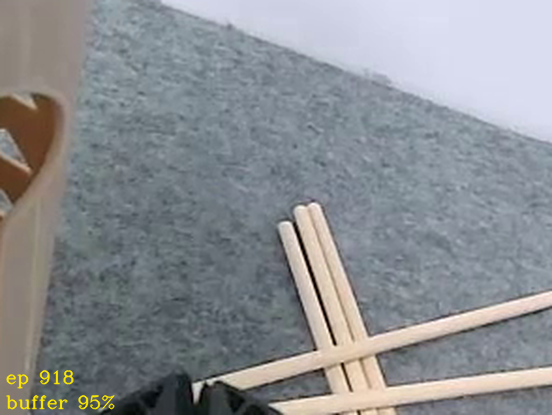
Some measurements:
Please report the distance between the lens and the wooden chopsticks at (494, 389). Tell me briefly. Estimated at 297 mm.
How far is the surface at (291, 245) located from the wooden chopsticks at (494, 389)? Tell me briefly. Roughly 89 mm.
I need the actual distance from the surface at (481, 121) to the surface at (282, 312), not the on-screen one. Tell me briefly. Best guess: 174 mm.
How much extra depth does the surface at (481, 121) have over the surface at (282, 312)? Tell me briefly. Around 120 mm, I think.
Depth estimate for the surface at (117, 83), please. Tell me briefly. Close to 371 mm.
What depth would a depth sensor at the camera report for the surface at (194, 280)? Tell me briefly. Roughly 302 mm from the viewpoint.
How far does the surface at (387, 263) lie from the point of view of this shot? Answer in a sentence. The camera is 334 mm from the surface at (387, 263).
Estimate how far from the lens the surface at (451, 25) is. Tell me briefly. 405 mm from the camera.
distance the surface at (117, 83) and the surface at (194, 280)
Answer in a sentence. The distance is about 114 mm.
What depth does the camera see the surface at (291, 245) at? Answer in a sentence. The surface at (291, 245) sits about 325 mm away.
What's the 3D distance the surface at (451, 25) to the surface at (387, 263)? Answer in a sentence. That's roughly 135 mm.
